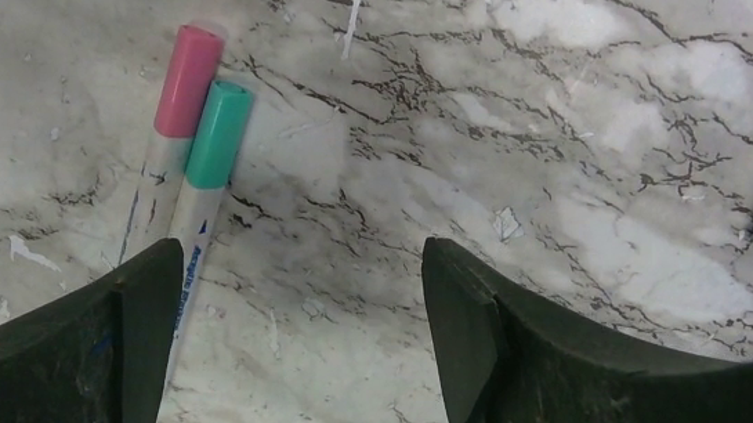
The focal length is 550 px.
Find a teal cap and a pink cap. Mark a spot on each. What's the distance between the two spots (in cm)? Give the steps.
Teal cap: at (218, 136), depth: about 15.7 cm
Pink cap: at (187, 80), depth: about 15.1 cm
Difference in the image plane: about 1.7 cm
Depth difference = 15.7 - 15.1 = 0.6 cm
Distance = sqrt(difference in the image plane^2 + depth difference^2) = sqrt(1.7^2 + 0.6^2) = 1.8 cm
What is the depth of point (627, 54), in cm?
15.1
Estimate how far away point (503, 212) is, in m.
0.17
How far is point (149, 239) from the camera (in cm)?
16.7
